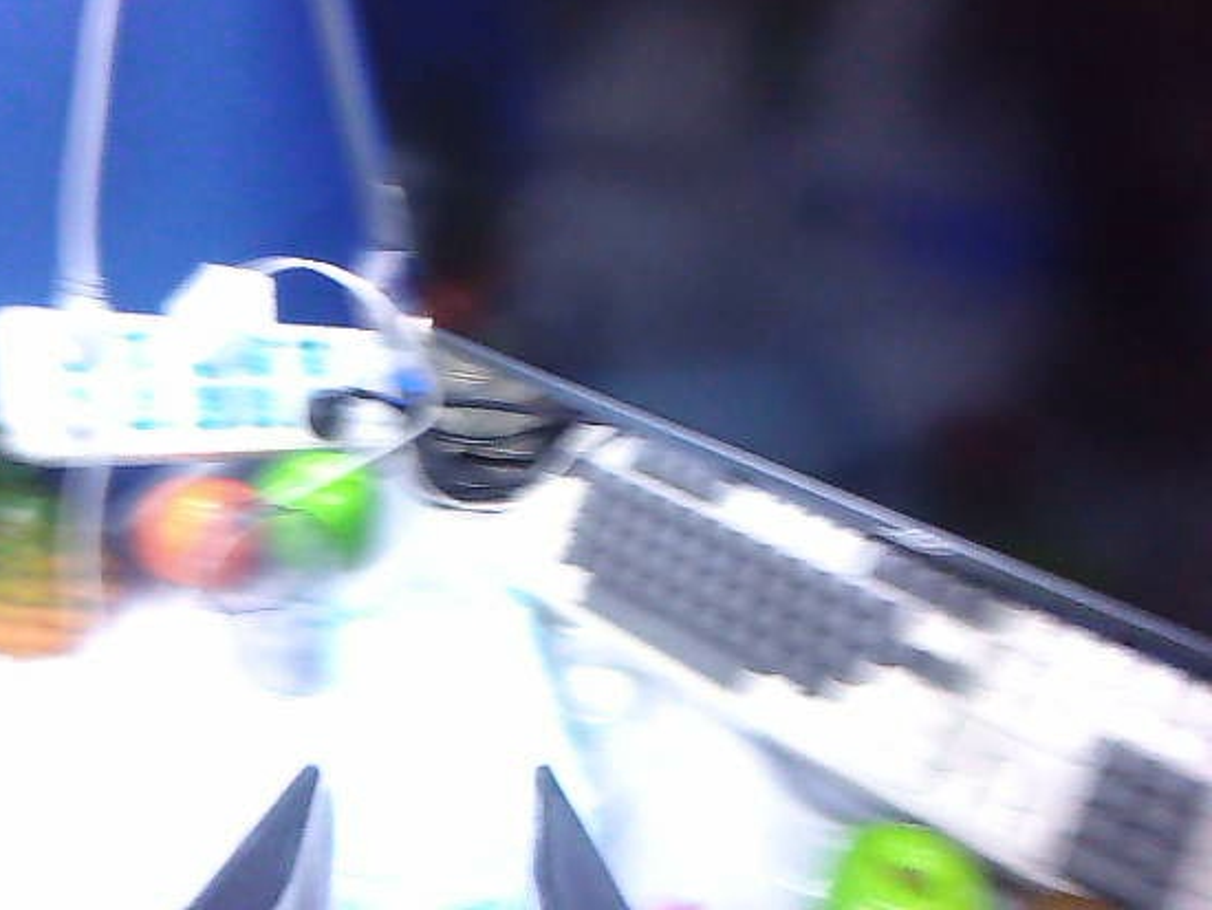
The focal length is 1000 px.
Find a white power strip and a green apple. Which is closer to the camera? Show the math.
White power strip: at (89, 382), depth ≈ 63.9 cm
Green apple: at (895, 867), depth ≈ 44.9 cm
Comparison: 44.9 < 63.9
Closer: green apple
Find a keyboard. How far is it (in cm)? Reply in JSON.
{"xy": [1014, 728], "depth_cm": 51.8}
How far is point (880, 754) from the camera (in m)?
0.523
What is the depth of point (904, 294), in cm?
37.6
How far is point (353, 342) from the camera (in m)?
0.775
